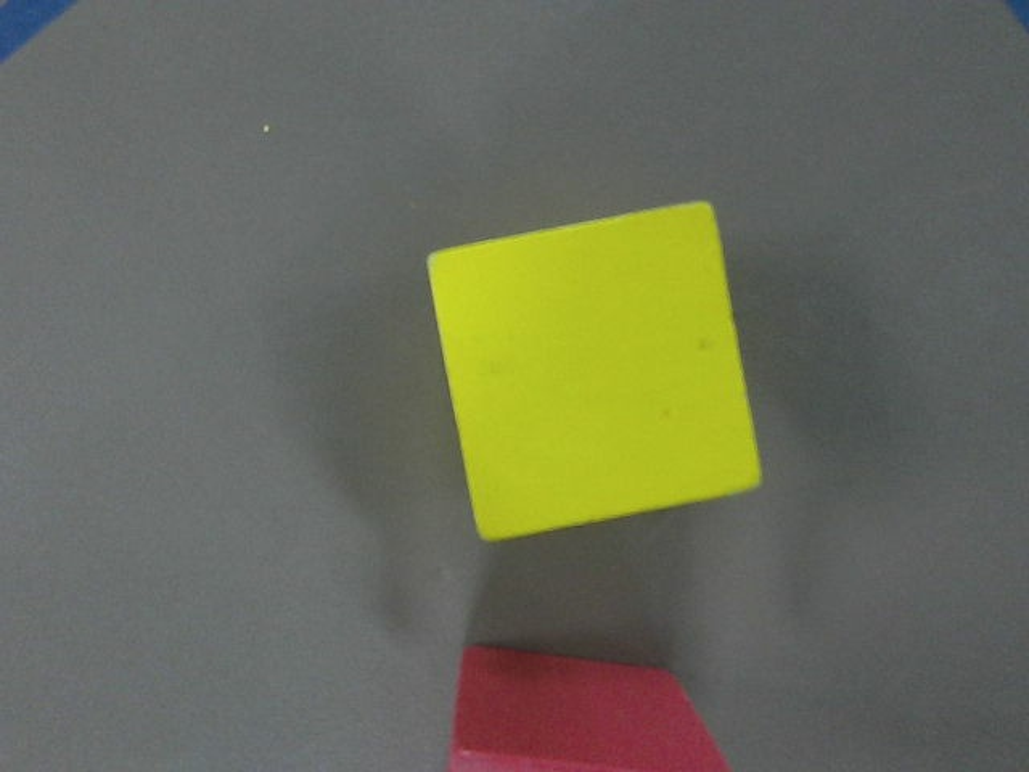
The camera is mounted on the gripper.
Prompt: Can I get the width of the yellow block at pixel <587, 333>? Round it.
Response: My estimate is 5 centimetres.

